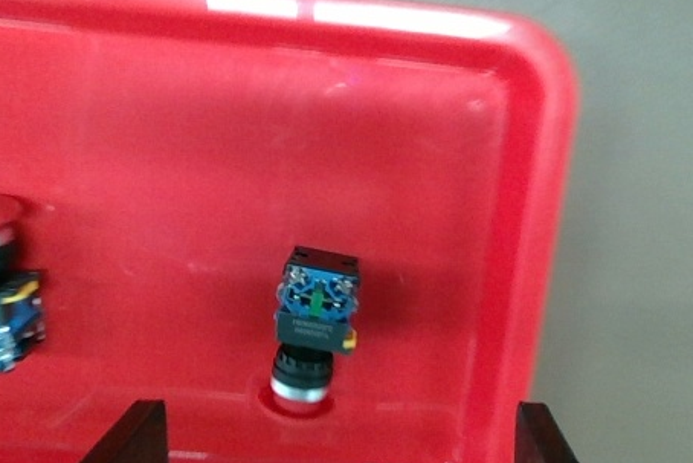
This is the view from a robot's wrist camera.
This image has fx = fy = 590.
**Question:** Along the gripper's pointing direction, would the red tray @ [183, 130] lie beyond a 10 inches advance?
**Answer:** nope

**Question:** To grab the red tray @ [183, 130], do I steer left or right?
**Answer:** Easy: left.

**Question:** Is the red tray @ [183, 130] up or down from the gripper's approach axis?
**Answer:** Move the gripper up.

